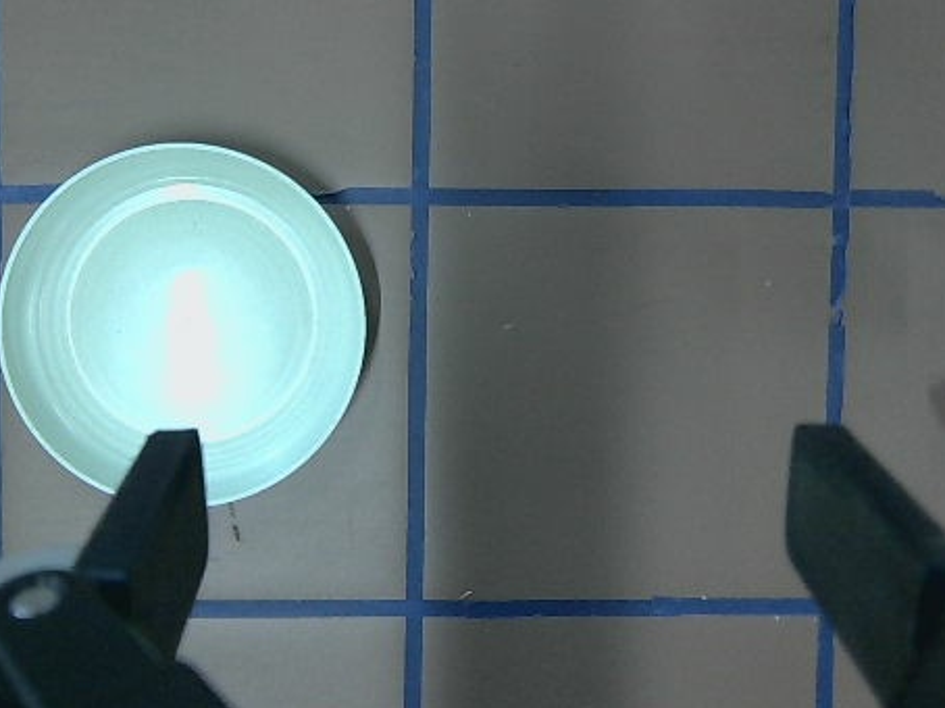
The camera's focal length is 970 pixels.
the plate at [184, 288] fingertip range - 40 cm
